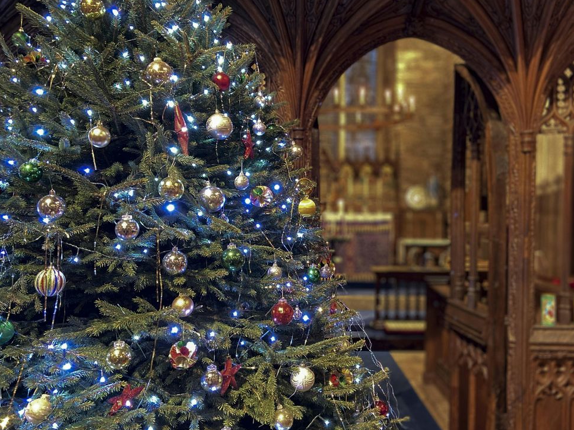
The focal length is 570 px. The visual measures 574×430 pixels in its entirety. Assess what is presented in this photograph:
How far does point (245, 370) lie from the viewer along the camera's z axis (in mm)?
1773

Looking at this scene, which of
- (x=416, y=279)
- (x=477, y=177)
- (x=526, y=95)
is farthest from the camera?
(x=416, y=279)

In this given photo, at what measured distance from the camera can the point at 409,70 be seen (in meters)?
10.1

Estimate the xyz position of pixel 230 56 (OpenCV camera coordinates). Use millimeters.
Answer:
(-191, -538, 1955)

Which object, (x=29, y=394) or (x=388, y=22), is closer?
(x=29, y=394)

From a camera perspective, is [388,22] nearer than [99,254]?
No

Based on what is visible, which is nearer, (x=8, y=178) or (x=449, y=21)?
(x=8, y=178)

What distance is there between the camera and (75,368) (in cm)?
165

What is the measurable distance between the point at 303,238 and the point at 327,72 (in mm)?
1614

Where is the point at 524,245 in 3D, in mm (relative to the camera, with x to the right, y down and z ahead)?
(1425, 182, 3395)

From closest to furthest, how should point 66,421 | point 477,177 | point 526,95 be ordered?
point 66,421, point 526,95, point 477,177

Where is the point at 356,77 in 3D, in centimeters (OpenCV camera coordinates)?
(127, -250, 1040)

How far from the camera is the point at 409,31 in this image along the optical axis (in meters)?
3.45

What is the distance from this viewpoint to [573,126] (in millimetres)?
3486

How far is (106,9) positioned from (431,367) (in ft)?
16.3

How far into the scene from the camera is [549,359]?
3.41m

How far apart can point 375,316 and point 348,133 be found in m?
4.20

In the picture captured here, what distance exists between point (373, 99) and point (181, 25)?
8.88 meters

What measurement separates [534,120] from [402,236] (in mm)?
6212

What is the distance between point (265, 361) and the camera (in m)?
1.75

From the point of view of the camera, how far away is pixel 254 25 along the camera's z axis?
3252 mm

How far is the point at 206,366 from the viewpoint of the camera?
170 cm

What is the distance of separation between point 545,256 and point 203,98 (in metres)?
7.99
